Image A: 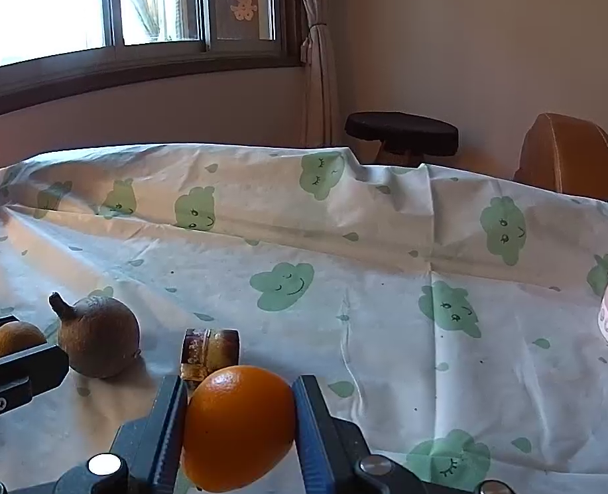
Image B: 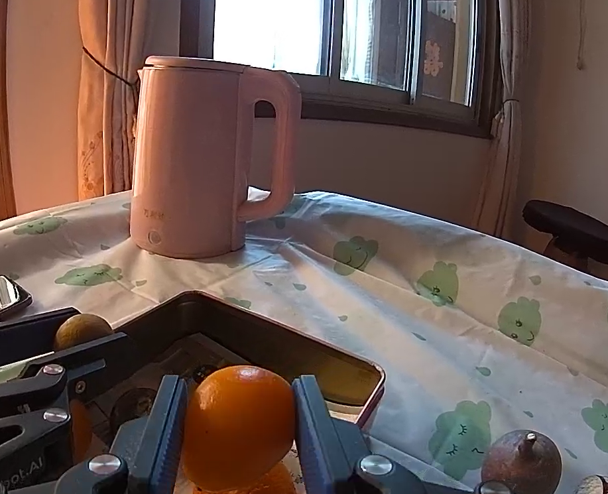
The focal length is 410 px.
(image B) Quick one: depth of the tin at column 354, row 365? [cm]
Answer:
22.9 centimetres
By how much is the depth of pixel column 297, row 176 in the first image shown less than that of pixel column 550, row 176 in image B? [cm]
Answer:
176.6 centimetres
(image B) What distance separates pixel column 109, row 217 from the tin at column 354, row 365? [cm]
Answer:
37.5 centimetres
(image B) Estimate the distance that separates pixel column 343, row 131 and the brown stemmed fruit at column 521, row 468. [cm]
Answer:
142.8 centimetres
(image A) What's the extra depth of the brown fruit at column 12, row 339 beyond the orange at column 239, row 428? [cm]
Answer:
2.6 centimetres
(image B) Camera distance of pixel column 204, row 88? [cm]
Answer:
37.5 centimetres
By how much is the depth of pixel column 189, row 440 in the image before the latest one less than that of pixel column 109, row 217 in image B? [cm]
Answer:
36.6 centimetres
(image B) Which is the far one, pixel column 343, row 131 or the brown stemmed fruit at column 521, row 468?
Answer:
pixel column 343, row 131
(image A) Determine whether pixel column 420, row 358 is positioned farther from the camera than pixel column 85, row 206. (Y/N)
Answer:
N
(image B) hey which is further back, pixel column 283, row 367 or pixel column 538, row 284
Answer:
pixel column 538, row 284
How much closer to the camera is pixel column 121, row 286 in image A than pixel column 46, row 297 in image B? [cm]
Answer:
4.4 centimetres
